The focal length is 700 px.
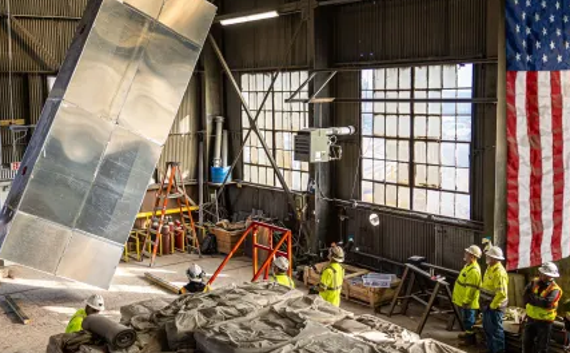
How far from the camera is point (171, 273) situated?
1711cm

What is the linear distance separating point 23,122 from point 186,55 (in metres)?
8.40

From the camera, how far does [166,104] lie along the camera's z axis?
444 inches

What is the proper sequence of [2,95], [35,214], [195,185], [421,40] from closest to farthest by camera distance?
[35,214] → [421,40] → [2,95] → [195,185]

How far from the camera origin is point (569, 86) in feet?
24.1

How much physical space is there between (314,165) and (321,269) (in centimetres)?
268

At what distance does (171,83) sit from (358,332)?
18.0 ft

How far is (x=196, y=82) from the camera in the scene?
21097mm

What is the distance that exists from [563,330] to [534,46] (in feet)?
19.6

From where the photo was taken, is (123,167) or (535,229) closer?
(535,229)

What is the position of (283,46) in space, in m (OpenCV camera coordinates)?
(-0.05, -3.46, 18.70)

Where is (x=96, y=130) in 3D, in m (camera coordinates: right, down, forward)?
(-2.90, -0.71, 10.68)

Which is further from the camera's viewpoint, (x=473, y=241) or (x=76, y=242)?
(x=473, y=241)

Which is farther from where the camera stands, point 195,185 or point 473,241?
point 195,185

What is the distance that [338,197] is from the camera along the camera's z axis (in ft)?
57.5

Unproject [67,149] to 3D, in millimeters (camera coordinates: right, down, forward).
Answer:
(-3281, -412, 10445)

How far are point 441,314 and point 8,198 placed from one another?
853cm

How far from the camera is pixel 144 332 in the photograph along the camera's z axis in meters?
7.52

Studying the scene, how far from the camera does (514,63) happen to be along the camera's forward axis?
6988 mm

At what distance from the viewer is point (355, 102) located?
16.6 meters

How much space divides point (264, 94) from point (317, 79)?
293 centimetres

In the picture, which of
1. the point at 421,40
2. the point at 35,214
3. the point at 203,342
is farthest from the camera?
the point at 421,40

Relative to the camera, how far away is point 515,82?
23.2 feet
